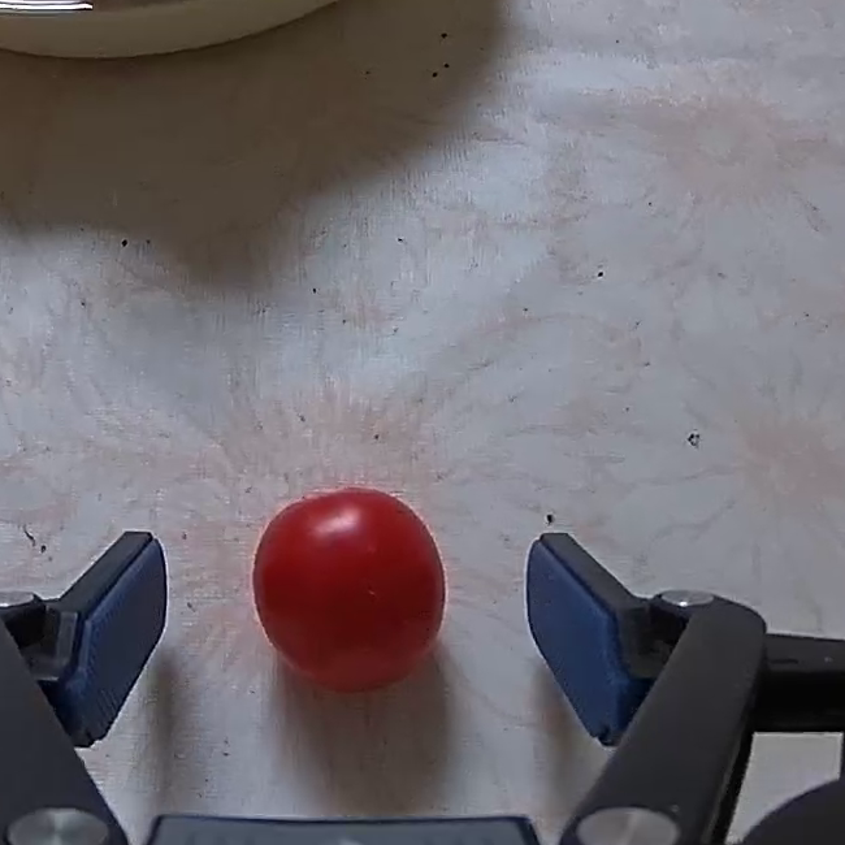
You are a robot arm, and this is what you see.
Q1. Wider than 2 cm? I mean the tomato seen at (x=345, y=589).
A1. Yes

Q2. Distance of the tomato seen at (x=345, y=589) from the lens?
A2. 0.146 m

